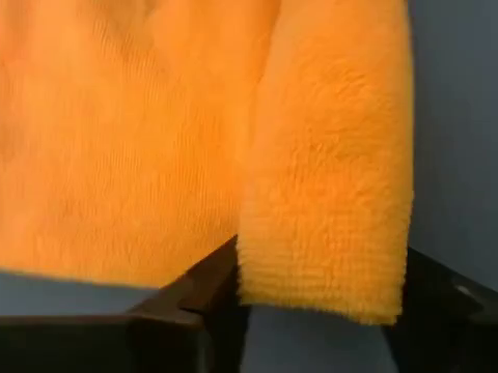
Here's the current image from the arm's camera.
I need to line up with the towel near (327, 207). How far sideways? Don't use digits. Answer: one millimetre to the right
